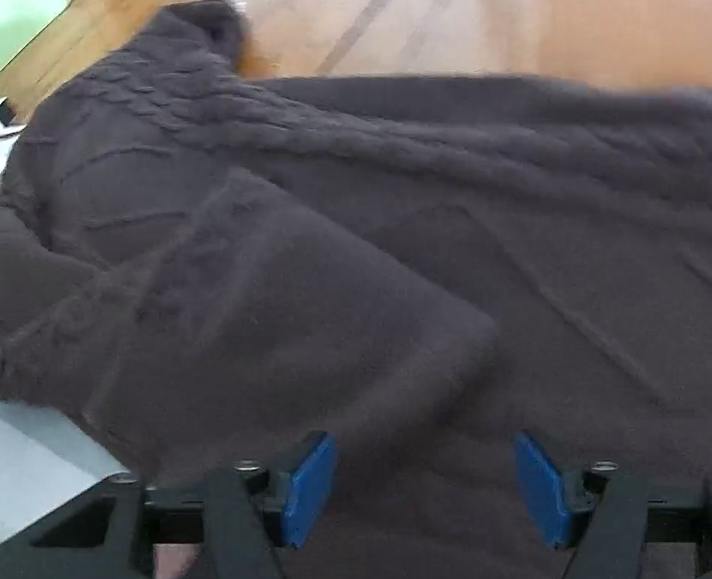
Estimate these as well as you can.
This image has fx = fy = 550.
The depth of the point at 602,388 is 0.22 m.
The estimated depth of the point at 104,69 from the camera is 0.43 m.
From the camera's viewpoint, the closer of the point at 439,12 and the point at 286,528 is the point at 286,528.
The point at 238,124 sits 0.35 m from the camera.
From the camera's viewpoint, the closer of the point at 408,261 and the point at 228,491 is the point at 228,491.
